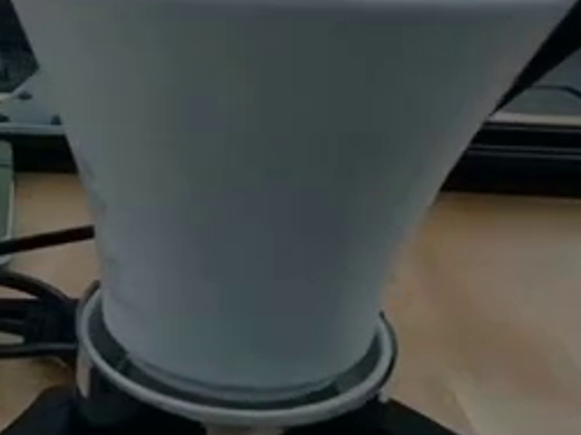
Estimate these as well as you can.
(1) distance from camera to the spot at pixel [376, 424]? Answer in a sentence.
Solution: The camera's distance to the spot at pixel [376, 424] comes out to 94 millimeters.
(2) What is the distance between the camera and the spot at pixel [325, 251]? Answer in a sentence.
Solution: The depth of the spot at pixel [325, 251] is 72 millimeters.
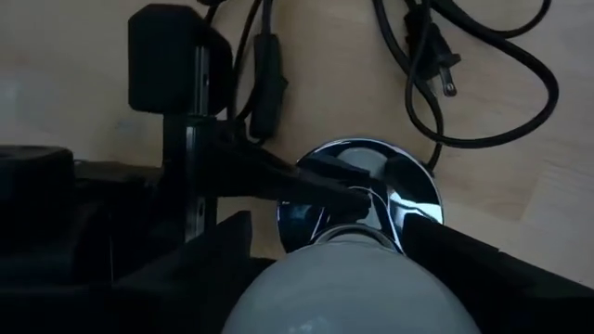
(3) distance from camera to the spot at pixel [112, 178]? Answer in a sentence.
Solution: The camera's distance to the spot at pixel [112, 178] comes out to 115 millimeters.
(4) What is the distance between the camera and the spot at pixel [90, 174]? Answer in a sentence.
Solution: The depth of the spot at pixel [90, 174] is 117 millimeters.
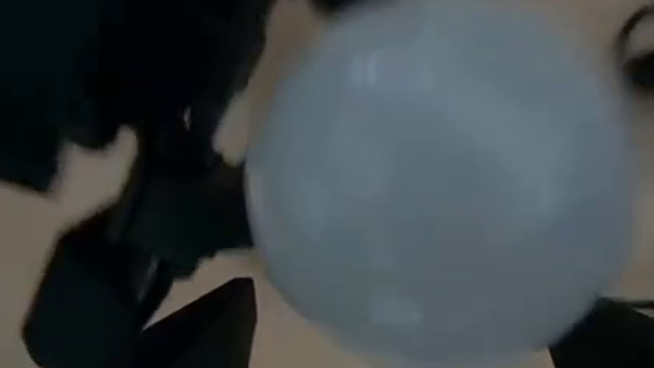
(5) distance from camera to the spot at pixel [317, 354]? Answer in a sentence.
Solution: The camera's distance to the spot at pixel [317, 354] comes out to 219 millimeters.
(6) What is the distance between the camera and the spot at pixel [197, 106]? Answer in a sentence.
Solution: The depth of the spot at pixel [197, 106] is 134 millimeters.
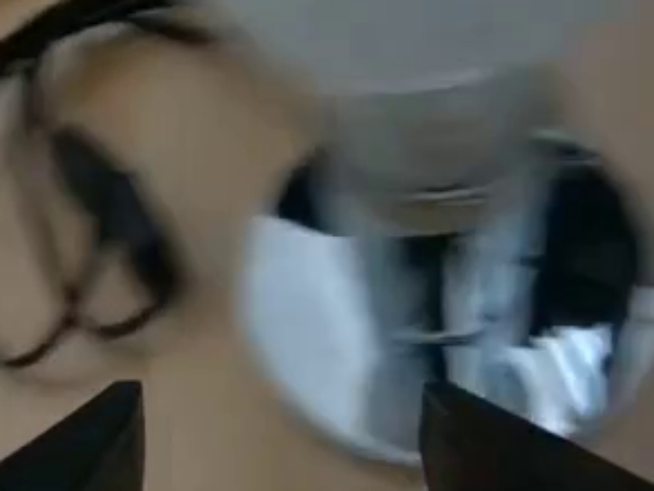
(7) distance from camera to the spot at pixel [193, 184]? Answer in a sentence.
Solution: The camera's distance to the spot at pixel [193, 184] comes out to 241 millimeters.
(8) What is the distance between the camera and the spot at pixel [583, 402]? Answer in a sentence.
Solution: The depth of the spot at pixel [583, 402] is 181 millimeters.
